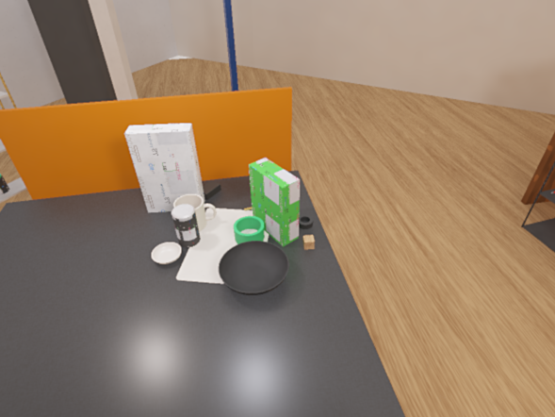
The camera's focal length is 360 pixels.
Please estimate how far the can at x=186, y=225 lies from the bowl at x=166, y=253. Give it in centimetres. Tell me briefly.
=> 11.3 cm
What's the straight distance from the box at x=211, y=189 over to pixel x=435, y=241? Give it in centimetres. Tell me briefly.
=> About 135.4 cm apart.
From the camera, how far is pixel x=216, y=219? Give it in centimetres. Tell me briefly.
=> Pixel x=216, y=219 sits about 119.8 cm away.
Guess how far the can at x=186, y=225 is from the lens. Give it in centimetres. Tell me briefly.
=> About 103.6 cm.
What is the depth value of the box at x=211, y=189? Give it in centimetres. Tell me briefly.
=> The camera is 129.1 cm from the box at x=211, y=189.
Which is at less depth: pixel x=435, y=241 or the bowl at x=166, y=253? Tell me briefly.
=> Going with the bowl at x=166, y=253.
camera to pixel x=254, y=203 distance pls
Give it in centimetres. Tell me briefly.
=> Close to 112.3 cm.
